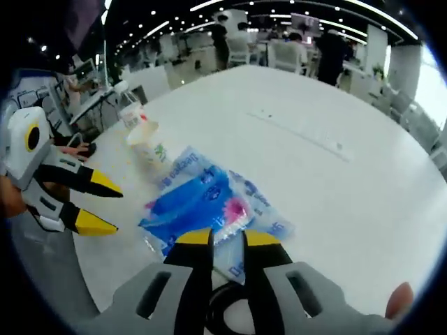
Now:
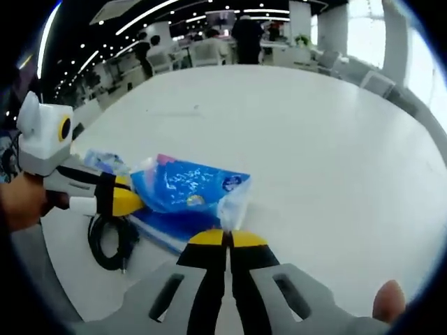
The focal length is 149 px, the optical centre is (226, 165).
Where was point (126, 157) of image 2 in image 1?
[266, 191]
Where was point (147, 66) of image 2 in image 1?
[221, 49]
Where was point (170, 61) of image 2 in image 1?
[248, 52]
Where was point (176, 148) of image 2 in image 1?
[338, 207]
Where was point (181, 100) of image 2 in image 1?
[314, 124]
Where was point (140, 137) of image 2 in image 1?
[279, 162]
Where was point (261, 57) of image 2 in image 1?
[339, 78]
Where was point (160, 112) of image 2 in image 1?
[293, 129]
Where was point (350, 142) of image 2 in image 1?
out of view
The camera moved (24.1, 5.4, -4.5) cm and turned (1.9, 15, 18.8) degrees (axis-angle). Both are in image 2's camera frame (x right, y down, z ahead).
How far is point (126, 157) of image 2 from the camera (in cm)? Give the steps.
Same point in image 1: (266, 191)
Lens distortion: too large to triangulate
Depth by eye ≈ 28.1 cm
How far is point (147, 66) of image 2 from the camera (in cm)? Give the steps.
Same point in image 1: (221, 49)
Lens distortion: too large to triangulate
Depth by eye ≈ 249.6 cm
